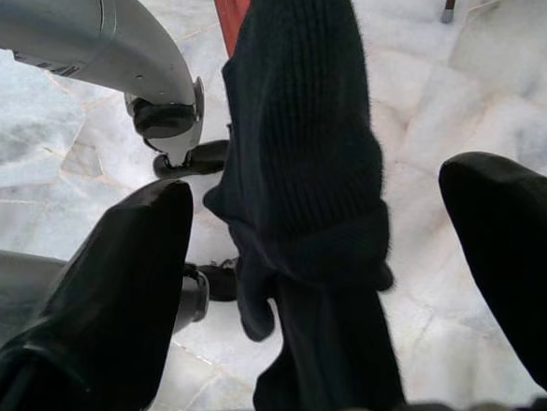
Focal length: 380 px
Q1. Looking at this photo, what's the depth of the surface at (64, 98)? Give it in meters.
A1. Roughly 0.880 meters from the viewpoint.

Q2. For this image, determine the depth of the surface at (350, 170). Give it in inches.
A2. I'd say 2.7 inches.

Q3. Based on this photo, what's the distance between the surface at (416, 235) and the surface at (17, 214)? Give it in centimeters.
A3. Around 85.9 centimeters.

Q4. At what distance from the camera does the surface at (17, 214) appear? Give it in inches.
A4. That's 32.7 inches.

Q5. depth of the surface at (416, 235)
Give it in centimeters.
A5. I'd say 79.3 centimeters.

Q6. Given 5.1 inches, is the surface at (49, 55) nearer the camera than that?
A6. nope

